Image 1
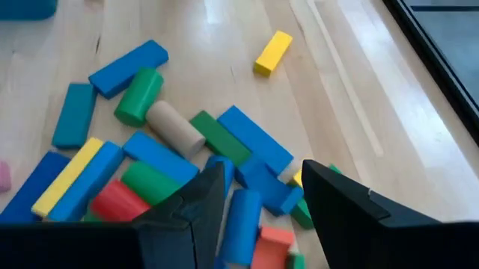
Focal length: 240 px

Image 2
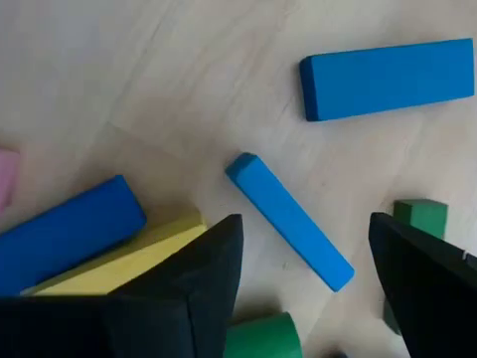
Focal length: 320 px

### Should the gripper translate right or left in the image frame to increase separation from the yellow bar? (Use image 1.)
right

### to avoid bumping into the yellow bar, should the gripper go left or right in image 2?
right

